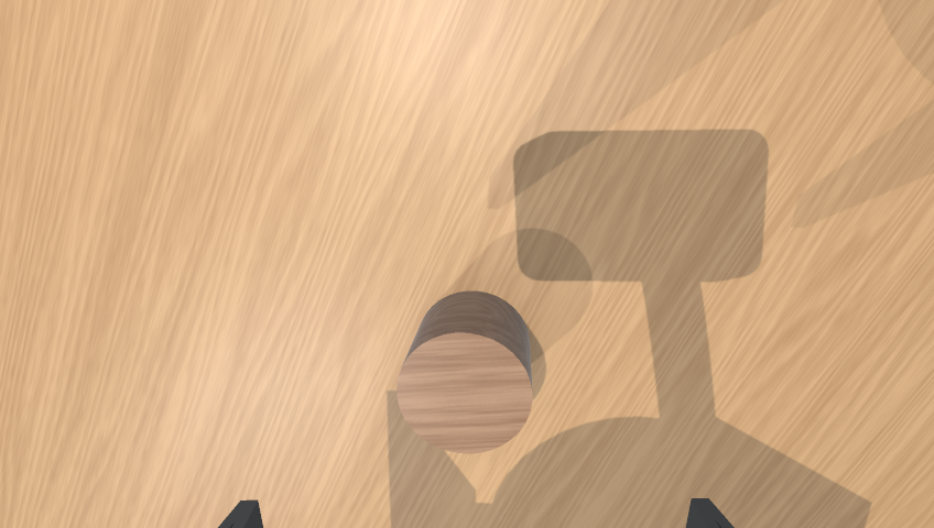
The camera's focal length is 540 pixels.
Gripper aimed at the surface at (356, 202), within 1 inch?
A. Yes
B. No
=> B
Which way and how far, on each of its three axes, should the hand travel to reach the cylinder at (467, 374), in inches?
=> Left by 0 inches, then up by 0 inches, then forward by 2 inches
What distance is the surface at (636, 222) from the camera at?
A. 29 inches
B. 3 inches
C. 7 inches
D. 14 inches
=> C
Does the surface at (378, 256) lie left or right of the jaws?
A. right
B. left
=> B
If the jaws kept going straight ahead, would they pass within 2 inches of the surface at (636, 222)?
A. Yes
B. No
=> B
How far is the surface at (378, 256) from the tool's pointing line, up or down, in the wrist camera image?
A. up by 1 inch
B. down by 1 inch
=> A
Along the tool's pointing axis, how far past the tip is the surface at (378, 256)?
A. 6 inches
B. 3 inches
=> B
